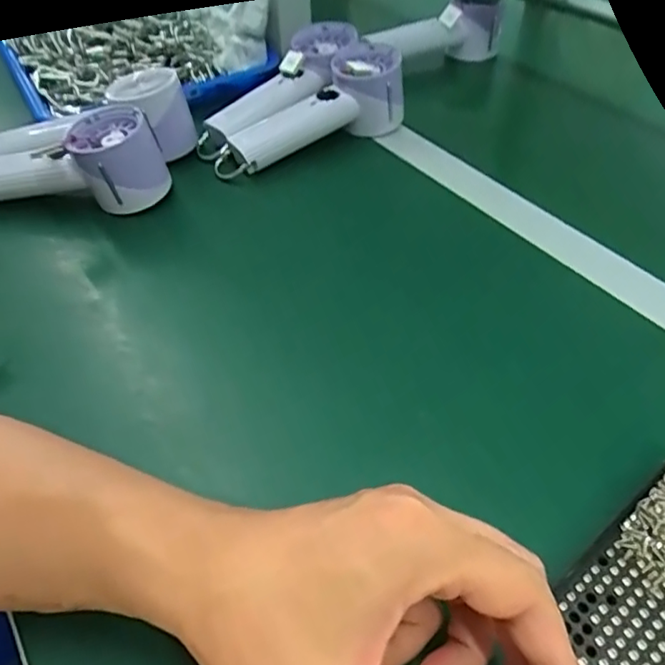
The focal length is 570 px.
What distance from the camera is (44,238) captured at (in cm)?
45.7

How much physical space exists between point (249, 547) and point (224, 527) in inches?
0.65

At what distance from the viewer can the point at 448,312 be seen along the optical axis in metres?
0.620

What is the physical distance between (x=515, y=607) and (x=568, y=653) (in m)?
0.023

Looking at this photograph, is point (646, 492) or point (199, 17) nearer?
point (646, 492)

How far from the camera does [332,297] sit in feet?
1.893

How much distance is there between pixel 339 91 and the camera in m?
0.502

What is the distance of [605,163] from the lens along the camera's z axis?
41.57 inches

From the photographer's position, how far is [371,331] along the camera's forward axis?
24.07 inches

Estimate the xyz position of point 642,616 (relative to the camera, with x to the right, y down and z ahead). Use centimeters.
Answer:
(13.2, 12.1, 24.2)

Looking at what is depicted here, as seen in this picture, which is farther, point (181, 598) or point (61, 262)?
point (61, 262)

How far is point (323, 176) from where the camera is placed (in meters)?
0.523

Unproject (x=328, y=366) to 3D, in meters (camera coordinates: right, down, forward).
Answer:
(-0.004, 0.038, 0.627)

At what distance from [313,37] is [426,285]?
0.268m

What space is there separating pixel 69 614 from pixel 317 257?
1.265ft

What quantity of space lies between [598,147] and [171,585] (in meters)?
1.093

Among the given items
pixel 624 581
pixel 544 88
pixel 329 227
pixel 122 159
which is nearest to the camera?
pixel 624 581

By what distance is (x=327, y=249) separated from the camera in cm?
55.9

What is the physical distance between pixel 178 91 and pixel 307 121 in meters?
0.113

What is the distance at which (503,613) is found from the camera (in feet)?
0.605

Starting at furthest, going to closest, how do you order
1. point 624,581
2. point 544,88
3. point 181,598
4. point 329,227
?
point 544,88
point 329,227
point 624,581
point 181,598

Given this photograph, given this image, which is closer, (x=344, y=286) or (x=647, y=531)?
(x=647, y=531)

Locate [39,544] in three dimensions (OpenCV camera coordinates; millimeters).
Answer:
(-108, 78, 209)
